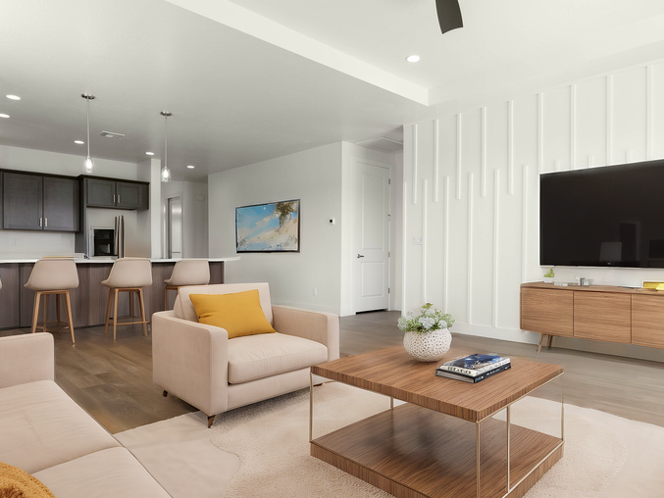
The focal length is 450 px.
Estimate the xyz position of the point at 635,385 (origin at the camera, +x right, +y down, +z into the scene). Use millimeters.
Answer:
(2189, 987, 3105)

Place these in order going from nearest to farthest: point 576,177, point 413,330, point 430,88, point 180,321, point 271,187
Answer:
point 413,330, point 180,321, point 576,177, point 430,88, point 271,187

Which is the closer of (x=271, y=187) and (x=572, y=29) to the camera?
(x=572, y=29)

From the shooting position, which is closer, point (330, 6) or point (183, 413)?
point (183, 413)

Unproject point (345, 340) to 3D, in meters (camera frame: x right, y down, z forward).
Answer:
(0.16, 0.99, 4.83)

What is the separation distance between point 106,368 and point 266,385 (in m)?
1.85

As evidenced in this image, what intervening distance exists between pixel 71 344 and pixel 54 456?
385 cm

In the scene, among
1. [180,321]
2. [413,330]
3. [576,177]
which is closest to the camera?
[413,330]

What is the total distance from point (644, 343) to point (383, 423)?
101 inches

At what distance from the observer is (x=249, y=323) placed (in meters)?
3.07

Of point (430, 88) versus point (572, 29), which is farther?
point (430, 88)

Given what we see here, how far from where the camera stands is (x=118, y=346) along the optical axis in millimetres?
4648

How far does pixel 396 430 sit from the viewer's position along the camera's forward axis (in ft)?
7.18

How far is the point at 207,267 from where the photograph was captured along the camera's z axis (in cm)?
595

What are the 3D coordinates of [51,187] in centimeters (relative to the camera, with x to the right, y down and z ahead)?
(-465, -102, 786)

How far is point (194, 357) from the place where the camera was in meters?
2.57

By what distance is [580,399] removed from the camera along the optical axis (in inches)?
112

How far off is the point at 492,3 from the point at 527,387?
2850mm

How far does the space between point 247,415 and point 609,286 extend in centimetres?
331

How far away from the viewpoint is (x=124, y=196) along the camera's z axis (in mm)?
8424

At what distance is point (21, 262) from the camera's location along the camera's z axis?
5.60m

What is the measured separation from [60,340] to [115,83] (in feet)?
8.98

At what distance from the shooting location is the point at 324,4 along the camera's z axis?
3.41m
